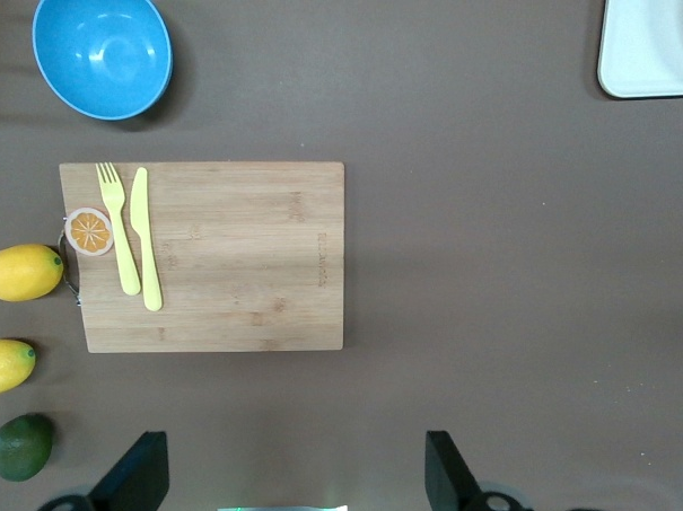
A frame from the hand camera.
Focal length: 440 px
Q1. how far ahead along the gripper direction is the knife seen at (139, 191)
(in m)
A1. Approx. 0.356 metres.

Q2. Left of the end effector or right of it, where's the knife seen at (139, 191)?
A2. Left.

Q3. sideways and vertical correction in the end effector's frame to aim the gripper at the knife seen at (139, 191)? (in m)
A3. Left: 0.207 metres and up: 0.130 metres.

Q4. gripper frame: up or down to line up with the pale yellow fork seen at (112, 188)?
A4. Up.

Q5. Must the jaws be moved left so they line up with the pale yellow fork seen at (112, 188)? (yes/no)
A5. Yes.

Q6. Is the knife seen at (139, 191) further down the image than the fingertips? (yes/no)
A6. No.

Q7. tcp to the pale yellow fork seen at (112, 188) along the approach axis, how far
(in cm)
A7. Approx. 35.1 centimetres.

